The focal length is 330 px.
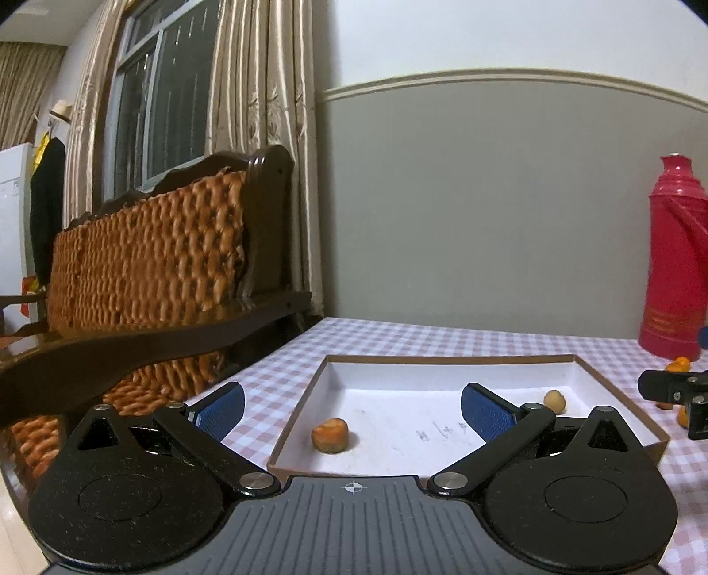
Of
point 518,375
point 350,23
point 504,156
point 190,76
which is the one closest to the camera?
point 518,375

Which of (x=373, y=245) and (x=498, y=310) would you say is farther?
(x=373, y=245)

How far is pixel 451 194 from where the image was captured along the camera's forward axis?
0.637 m

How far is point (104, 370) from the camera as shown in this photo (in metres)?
0.289

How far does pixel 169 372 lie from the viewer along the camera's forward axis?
68.2 cm

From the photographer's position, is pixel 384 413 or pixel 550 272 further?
pixel 550 272

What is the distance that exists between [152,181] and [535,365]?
1.461 m

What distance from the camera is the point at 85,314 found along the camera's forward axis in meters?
0.917

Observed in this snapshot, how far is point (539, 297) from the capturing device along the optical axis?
601 millimetres

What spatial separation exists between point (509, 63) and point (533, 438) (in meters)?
0.781

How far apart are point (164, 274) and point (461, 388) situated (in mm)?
703

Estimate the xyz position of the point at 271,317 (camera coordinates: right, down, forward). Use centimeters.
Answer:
(-15.3, 2.4, 60.8)

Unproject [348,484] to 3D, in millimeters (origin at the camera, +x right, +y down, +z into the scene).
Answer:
(-1, 37, 61)

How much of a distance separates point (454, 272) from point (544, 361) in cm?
33.7

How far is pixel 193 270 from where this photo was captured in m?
0.664

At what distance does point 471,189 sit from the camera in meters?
0.616

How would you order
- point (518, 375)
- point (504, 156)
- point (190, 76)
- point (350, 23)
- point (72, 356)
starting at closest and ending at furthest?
point (72, 356)
point (518, 375)
point (504, 156)
point (350, 23)
point (190, 76)

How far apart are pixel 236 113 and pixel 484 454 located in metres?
0.884

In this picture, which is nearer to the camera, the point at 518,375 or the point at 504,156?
the point at 518,375

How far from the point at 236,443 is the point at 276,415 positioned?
6.4 centimetres

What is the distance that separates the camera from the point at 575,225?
0.539 metres

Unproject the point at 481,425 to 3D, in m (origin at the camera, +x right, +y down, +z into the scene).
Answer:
(0.050, 0.047, 0.115)

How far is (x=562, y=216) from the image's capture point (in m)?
0.548
